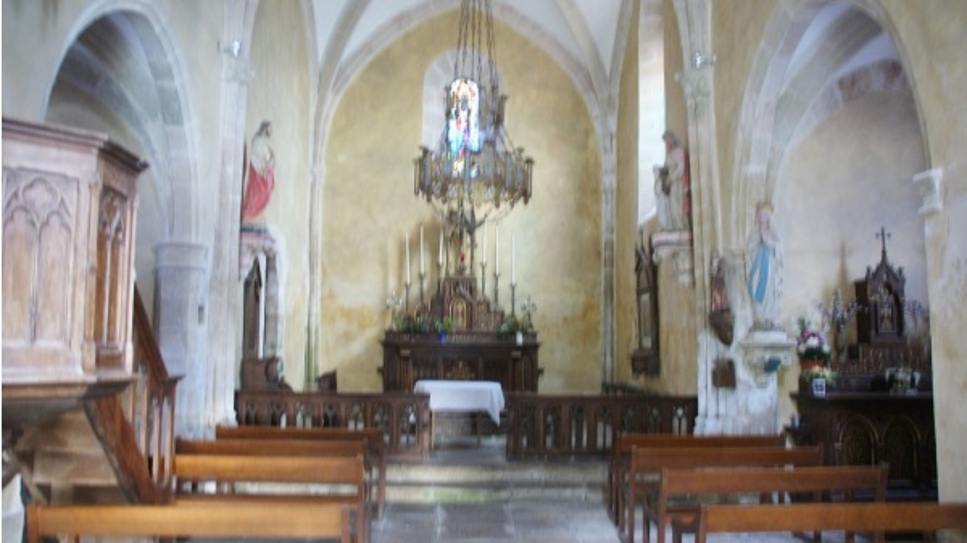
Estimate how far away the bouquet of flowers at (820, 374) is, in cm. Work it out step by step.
Edges: (801, 372), (836, 376)
True size ≈ 37.0 cm
Size in the image = √((836 − 801)² + (376 − 372)²) = 35 px
Focal length ≈ 840 px
Depth = focal length × true size / size in the image = 840 × 37.0 / 35 = 888.0 cm
